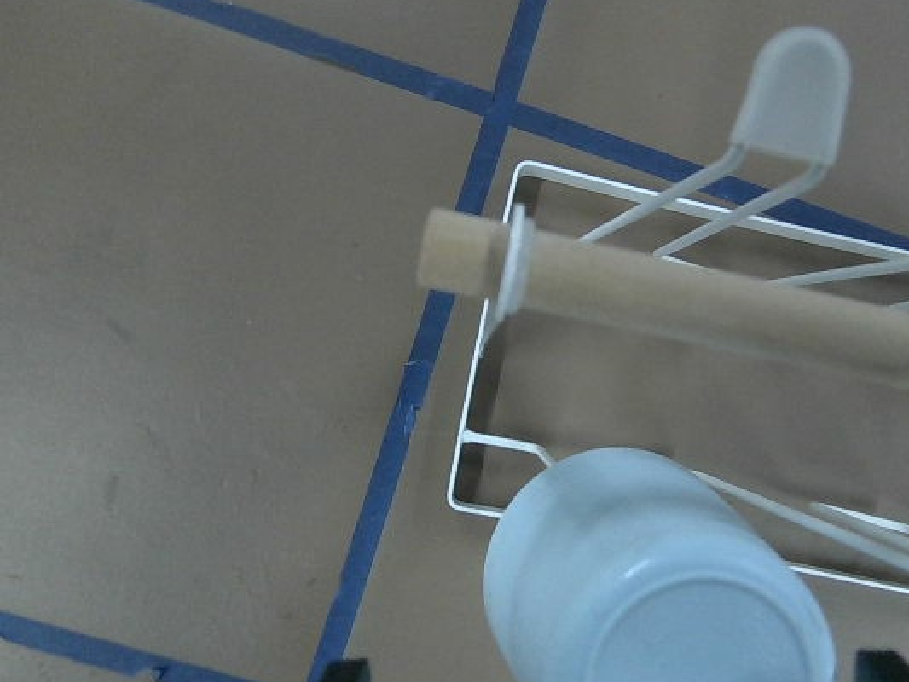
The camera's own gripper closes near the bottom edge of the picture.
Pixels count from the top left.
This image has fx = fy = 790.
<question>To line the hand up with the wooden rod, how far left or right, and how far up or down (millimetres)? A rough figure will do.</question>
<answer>7 millimeters left / 78 millimeters up</answer>
